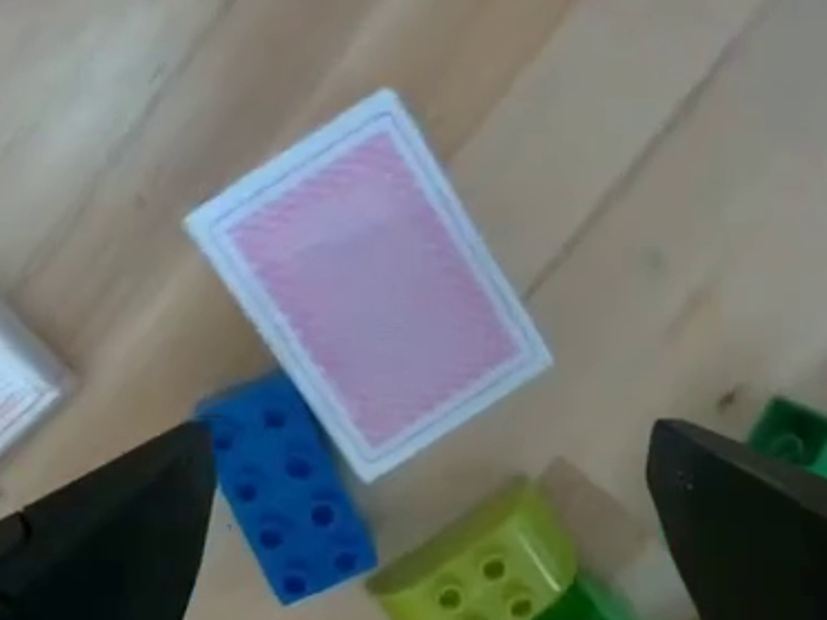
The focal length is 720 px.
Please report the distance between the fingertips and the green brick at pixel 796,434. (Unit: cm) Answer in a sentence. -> The straight-line distance between the gripper tips and the green brick at pixel 796,434 is 16.6 cm.
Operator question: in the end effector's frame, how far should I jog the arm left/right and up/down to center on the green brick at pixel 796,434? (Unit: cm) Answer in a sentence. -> The alignment correction needed for the green brick at pixel 796,434 in the gripper's frame is 12.0 cm to the right and 5.2 cm down.
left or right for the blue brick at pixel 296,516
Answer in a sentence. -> Measured against the claw, the blue brick at pixel 296,516 lies left.
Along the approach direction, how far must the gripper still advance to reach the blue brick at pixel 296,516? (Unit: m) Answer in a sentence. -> The remaining forward travel before the fingers are even with the blue brick at pixel 296,516 is 0.079 m.
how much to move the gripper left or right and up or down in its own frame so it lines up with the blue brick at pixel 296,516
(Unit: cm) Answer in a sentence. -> To center the blue brick at pixel 296,516 on the tool axis, the gripper moves 3.4 cm to the left and 6.7 cm down.
